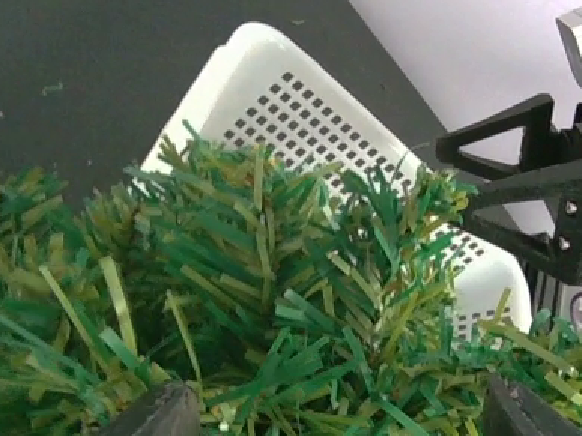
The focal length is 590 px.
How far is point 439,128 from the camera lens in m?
0.796

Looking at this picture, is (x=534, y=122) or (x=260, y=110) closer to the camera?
(x=534, y=122)

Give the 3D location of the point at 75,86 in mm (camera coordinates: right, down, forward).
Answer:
(-151, -93, 428)

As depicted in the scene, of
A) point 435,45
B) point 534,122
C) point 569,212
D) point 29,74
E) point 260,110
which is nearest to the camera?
point 569,212

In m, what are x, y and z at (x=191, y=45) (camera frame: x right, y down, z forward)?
(-0.087, -0.152, 0.527)

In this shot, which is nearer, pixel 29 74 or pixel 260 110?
pixel 29 74

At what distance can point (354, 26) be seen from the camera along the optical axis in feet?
2.464

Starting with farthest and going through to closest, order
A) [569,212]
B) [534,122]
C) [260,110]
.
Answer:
[260,110], [534,122], [569,212]

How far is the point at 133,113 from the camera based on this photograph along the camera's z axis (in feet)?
1.482

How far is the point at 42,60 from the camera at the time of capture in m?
0.419

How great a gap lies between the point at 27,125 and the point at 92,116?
48mm

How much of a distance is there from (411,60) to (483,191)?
0.577 metres

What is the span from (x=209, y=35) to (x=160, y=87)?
0.327ft

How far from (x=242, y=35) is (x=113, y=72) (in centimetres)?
11.4

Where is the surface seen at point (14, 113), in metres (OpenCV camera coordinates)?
(-0.175, -0.066, 0.388)

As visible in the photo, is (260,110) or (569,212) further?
(260,110)

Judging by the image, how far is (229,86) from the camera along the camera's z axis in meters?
0.446

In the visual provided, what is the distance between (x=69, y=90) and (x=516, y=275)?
0.402 meters

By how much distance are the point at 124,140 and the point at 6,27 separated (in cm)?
10.5

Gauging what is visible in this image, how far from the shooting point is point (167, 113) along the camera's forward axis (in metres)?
0.475

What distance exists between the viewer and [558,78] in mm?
759

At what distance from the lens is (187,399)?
90mm

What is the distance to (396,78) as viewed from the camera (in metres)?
0.770
